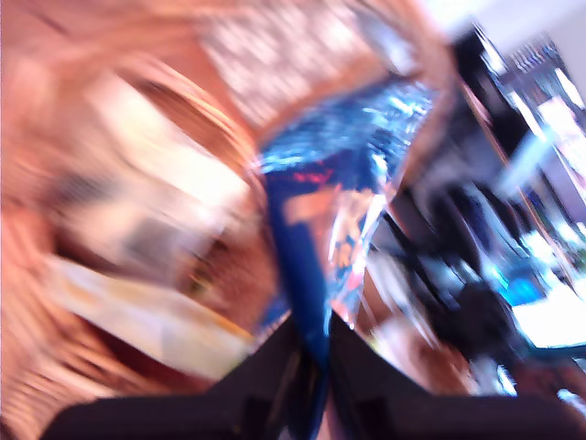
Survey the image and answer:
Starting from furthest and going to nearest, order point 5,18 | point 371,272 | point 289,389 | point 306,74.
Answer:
point 371,272 → point 306,74 → point 5,18 → point 289,389

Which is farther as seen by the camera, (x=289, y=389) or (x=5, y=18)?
(x=5, y=18)

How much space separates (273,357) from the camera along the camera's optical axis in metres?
0.095

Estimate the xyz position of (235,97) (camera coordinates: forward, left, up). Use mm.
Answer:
(520, 80, 159)

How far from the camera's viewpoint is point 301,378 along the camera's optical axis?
10.2cm

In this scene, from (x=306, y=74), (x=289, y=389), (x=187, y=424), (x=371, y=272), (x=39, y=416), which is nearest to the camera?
(x=187, y=424)

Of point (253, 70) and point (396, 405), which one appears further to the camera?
point (253, 70)

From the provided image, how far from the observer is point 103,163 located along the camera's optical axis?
0.251 m

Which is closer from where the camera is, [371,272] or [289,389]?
[289,389]

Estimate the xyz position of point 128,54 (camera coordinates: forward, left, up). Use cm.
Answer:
(41.6, 17.0, 17.0)

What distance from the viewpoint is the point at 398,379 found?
0.277 feet

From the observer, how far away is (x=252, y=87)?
510 mm

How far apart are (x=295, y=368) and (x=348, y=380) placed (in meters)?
0.014

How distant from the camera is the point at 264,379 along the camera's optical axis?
0.085m

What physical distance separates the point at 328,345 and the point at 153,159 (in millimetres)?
194

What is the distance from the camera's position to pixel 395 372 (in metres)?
0.087

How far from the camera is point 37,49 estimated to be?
1.094 ft

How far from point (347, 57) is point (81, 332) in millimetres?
387

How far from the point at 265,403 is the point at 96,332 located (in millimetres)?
217

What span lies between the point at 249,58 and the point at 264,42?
26mm

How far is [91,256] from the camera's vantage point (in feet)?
0.809

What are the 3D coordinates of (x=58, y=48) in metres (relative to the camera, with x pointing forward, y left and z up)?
(0.351, 0.204, 0.149)

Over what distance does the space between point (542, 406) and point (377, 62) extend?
480mm
